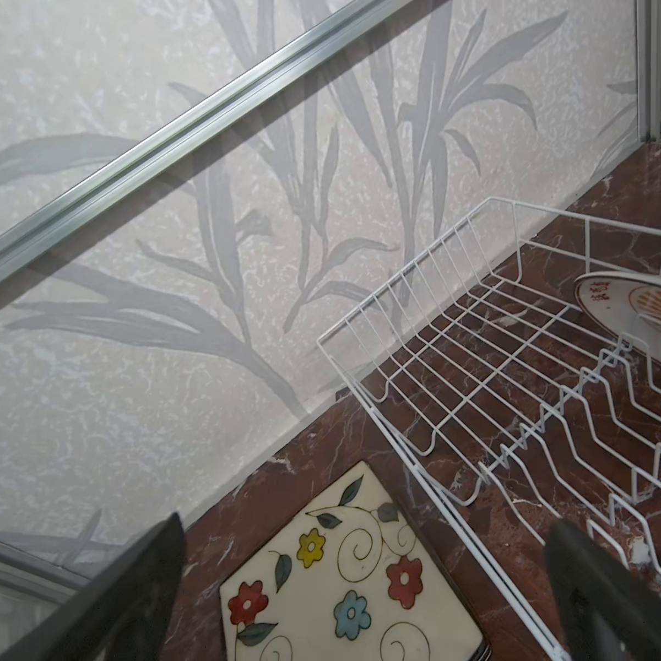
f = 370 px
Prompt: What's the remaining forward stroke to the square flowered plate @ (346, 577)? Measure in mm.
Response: Around 162 mm forward.

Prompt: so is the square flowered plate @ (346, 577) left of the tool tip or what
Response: yes

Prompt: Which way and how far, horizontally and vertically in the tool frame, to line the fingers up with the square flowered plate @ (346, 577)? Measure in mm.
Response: It's 14 mm left and 278 mm down.

